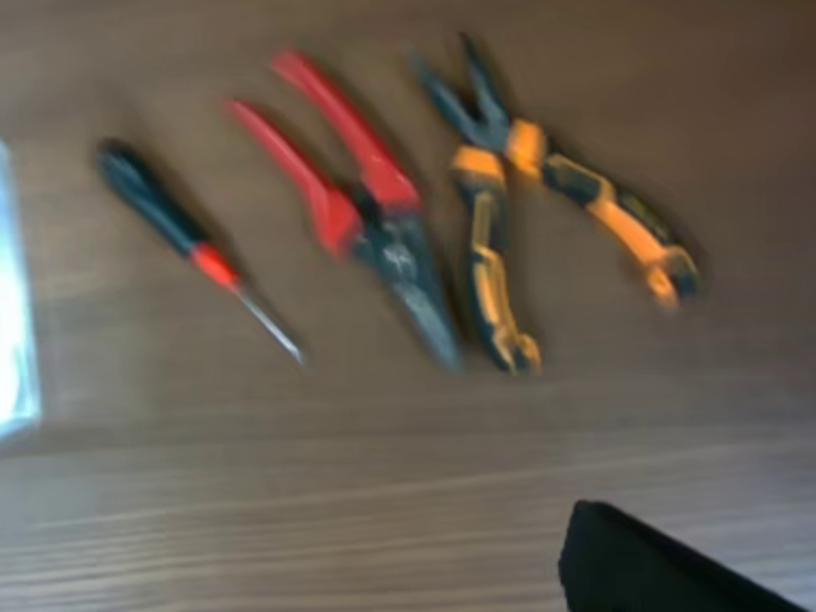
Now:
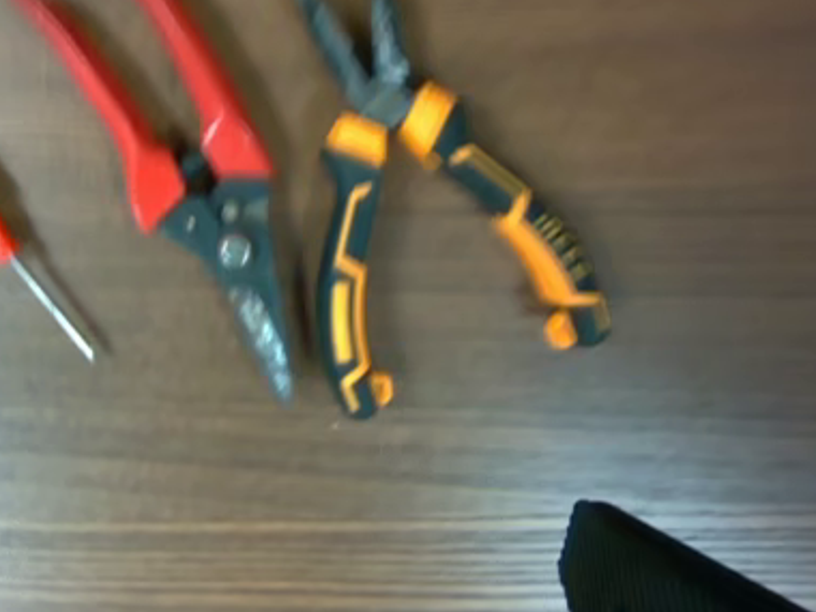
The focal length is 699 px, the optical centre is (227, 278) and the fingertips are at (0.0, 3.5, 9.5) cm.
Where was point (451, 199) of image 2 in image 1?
[555, 201]
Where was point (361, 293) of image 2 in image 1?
[498, 274]
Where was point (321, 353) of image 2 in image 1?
[472, 324]
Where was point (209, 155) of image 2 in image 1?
[370, 189]
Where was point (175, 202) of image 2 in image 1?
[348, 225]
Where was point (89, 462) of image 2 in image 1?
[299, 443]
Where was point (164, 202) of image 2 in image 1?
[340, 226]
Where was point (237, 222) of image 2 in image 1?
[395, 233]
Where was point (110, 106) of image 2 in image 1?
[296, 164]
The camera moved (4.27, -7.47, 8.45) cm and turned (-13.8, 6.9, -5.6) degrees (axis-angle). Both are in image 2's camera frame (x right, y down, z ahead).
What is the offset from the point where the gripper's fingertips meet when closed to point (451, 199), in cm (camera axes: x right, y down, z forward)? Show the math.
Same point in image 1: (555, 201)
Lens distortion: small
Without the rotation = (555, 201) rotated by (13.8, -6.9, 5.6) degrees = (485, 60)
Disparity in y = 60 - 199 = -139 px
Pixels from centre = 60 - 278 = -218 px
Depth = (focal length × move down - pixels from centre × move ahead) / disparity = (699 × (-7.47) - (-218) × 8.45) / (-139) = (-5221.53 - (-1842.1)) / (-139) = -3379.43 / (-139) = 24.3 cm
Right of the camera = (x - centre x) × depth / focal length = (451 - 227) × 24.3 / 699 = 7.8 cm
Down from the camera = (y - centre y) × depth / focal length = (199 - 278) × 24.3 / 699 = -2.7 cm
From the fingertips = (right, down, depth) - fingertips = (7.8, -2.7, 24.3) - (0.0, 3.5, 9.5) = (7.8, -6.2, 14.8) cm
Would closing now pinch that exact spot? no
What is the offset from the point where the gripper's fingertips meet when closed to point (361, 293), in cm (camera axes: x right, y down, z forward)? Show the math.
Same point in image 1: (498, 274)
Lens distortion: small
Without the rotation = (498, 274) rotated by (13.8, -6.9, 5.6) degrees = (418, 128)
Disparity in y = 128 - 293 = -165 px
Pixels from centre = 128 - 278 = -150 px
Depth = (focal length × move down - pixels from centre × move ahead) / disparity = (699 × (-7.47) - (-150) × 8.45) / (-165) = (-5221.53 - (-1267.5)) / (-165) = -3954.03 / (-165) = 24.0 cm
Right of the camera = (x - centre x) × depth / focal length = (361 - 227) × 24.0 / 699 = 4.6 cm
Down from the camera = (y - centre y) × depth / focal length = (293 - 278) × 24.0 / 699 = 0.5 cm
From the fingertips = (right, down, depth) - fingertips = (4.6, 0.5, 24.0) - (0.0, 3.5, 9.5) = (4.6, -3.0, 14.5) cm
Would closing now pinch that exact spot? no
